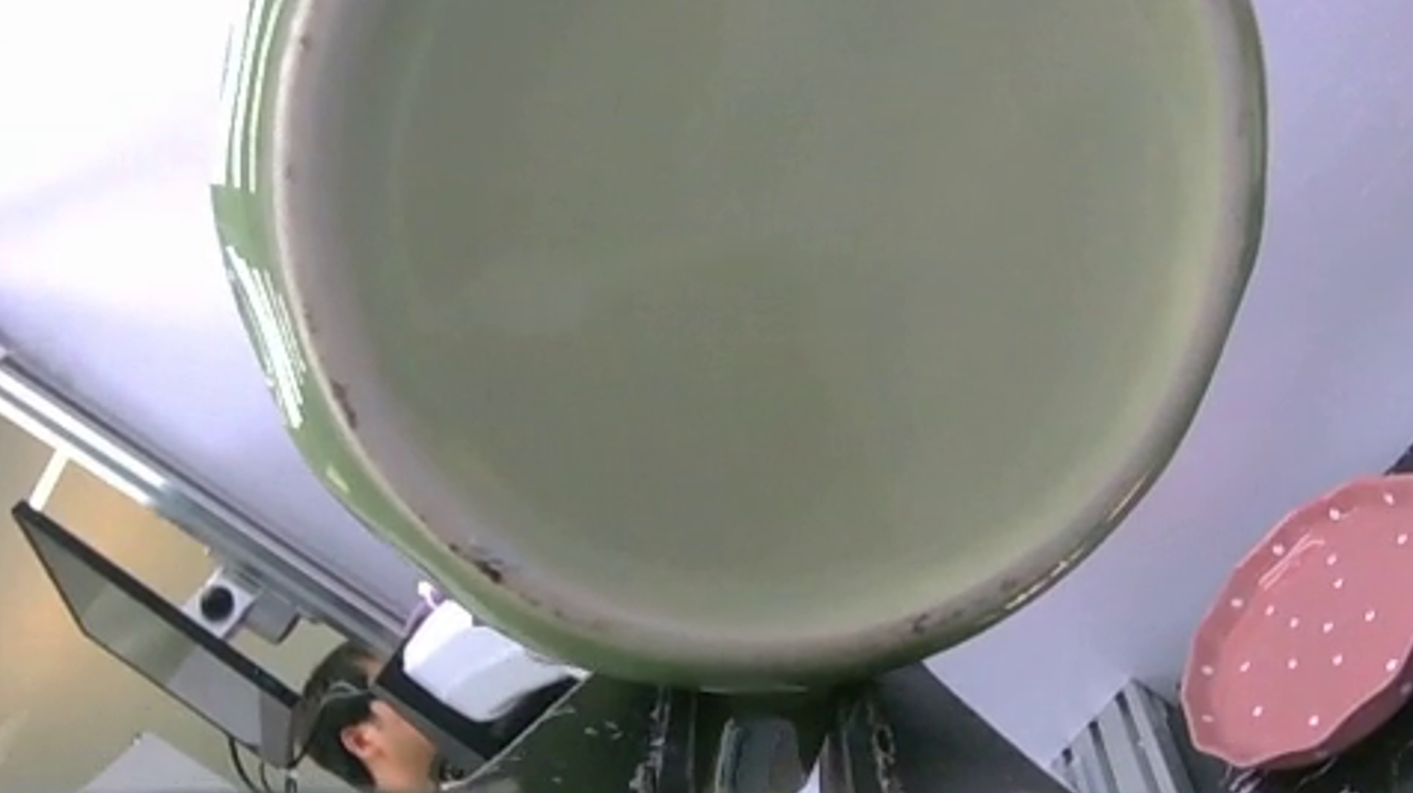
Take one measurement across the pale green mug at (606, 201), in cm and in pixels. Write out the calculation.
Physical span ≈ 8.2 cm
Edge pixels: (215, 201), (1260, 201)
Span in pixels = 1260 - 215 = 1045 px
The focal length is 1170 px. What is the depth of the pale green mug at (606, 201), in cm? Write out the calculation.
Distance = focal length × physical span / span in pixels = 1170 × 8.2 / 1045 = 9.2 cm
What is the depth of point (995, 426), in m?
0.09
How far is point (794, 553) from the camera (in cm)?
9.3
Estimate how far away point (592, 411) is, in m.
0.09
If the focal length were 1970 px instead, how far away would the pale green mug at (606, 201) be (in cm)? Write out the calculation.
Distance = focal length × physical span / span in pixels = 1970 × 8.2 / 1045 = 15.5 cm
